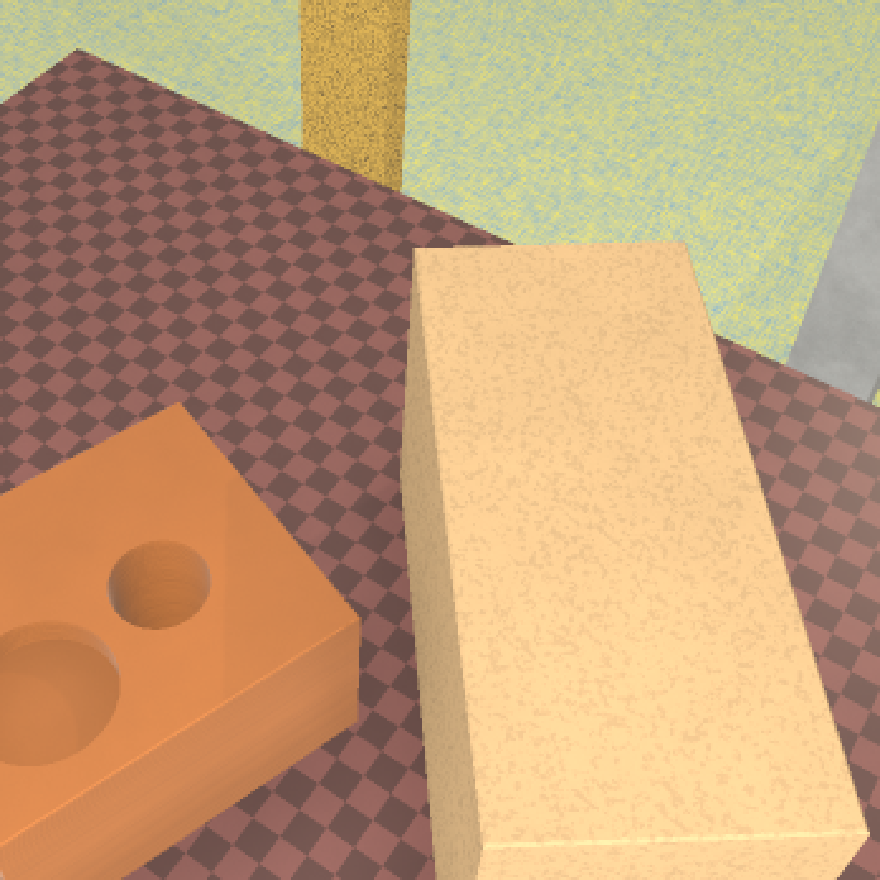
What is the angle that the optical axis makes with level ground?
roughly 51 deg
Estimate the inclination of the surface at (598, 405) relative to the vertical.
roughly 90 deg
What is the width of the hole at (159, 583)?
roughly 1.3 in
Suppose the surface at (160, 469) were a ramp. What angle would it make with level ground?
roughly 0 deg
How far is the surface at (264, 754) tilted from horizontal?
roughly 90 deg
